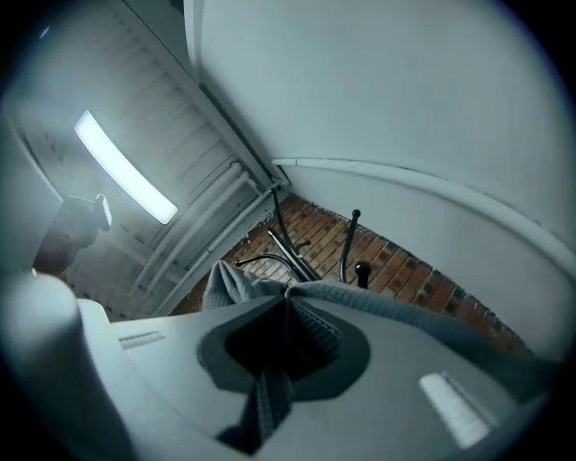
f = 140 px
[request] how far the spot at (x=179, y=153) from the spot at (x=374, y=139)
(Unit: cm)
[reply] 159.8 centimeters
[request] Which of the two, the spot at (x=200, y=139) or the spot at (x=179, y=275), is further from the camera?
[reply] the spot at (x=179, y=275)
[request] Distance from camera: which is greater, the spot at (x=374, y=139) or the spot at (x=404, y=285)?
[reply] the spot at (x=404, y=285)
[request] In this picture, how far from the camera is the spot at (x=208, y=182), in cm?
[reply] 131.9 centimeters
[request] In this picture, how far from the camera is the spot at (x=260, y=146), in cm?
[reply] 99.9 centimeters
